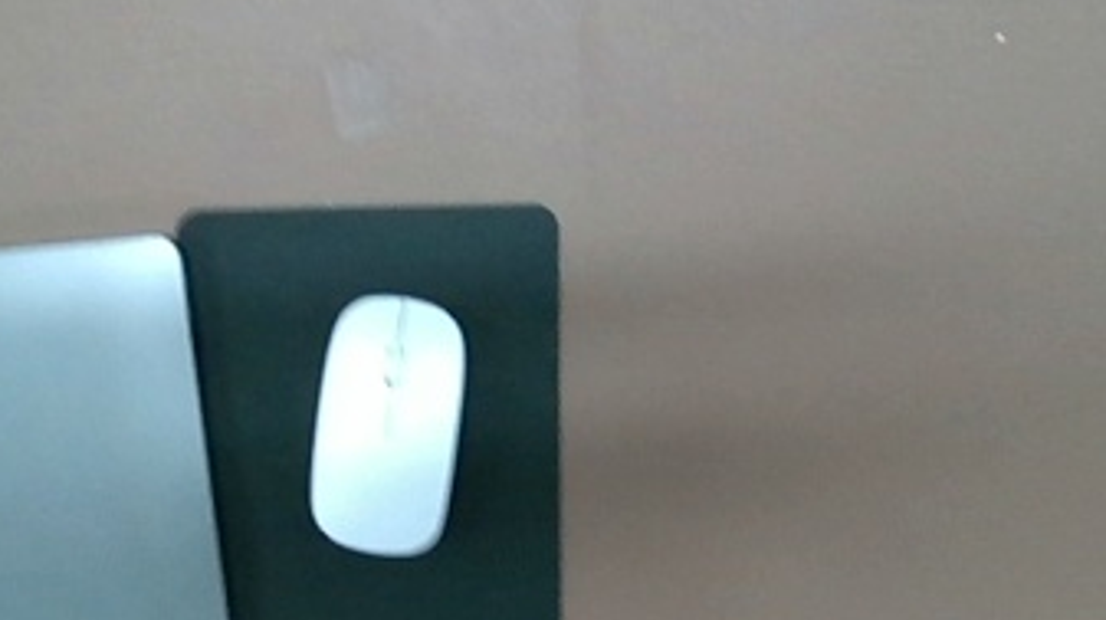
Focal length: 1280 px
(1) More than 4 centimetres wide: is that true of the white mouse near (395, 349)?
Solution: yes
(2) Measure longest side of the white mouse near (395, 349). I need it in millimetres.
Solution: 112 millimetres
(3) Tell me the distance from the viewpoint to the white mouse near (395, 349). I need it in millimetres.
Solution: 540 millimetres
